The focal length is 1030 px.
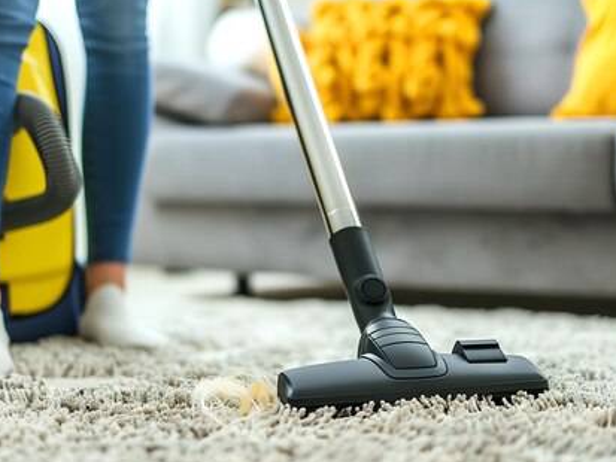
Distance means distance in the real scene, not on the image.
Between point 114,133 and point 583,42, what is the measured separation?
111cm

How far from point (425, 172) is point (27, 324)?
70 cm

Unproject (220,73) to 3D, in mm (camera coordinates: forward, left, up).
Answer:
(2109, 179, 321)

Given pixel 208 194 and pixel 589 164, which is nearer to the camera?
pixel 589 164

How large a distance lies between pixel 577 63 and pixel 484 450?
1.46 meters

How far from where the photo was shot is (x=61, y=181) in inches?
44.7

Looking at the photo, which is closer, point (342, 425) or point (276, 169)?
point (342, 425)

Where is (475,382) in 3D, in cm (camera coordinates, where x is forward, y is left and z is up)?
(84, -14, -12)

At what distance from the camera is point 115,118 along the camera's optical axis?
1.28m

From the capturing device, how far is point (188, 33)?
3.19 metres

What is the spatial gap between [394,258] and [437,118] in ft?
1.53

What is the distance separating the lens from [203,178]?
1.91 m

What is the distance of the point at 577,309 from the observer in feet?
6.04

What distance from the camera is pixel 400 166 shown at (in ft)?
5.56

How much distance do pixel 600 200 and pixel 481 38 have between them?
29.9 inches

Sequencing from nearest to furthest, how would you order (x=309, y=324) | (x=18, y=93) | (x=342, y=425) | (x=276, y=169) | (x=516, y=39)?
(x=342, y=425), (x=18, y=93), (x=309, y=324), (x=276, y=169), (x=516, y=39)

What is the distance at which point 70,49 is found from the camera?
9.02 feet

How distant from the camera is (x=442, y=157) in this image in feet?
5.43

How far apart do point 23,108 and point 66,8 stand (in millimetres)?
1678

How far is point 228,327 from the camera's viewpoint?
58.3 inches

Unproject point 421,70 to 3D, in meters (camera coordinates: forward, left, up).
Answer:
(2.08, -0.23, 0.32)

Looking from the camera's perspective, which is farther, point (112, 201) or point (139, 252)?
point (139, 252)

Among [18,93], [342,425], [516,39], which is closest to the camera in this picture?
[342,425]
